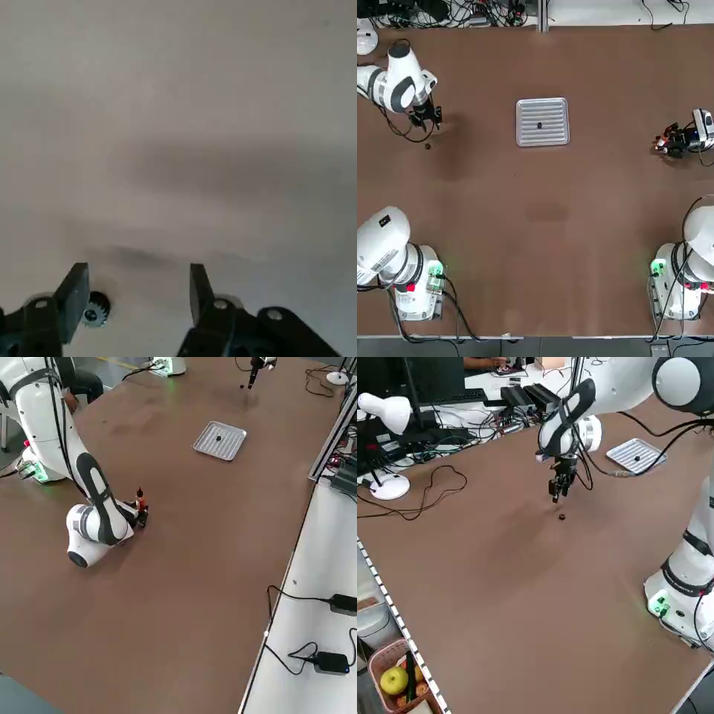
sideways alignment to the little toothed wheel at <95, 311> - Left by 3.2 cm.
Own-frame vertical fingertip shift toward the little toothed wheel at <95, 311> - Down.
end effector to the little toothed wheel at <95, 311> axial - 3.1 cm.
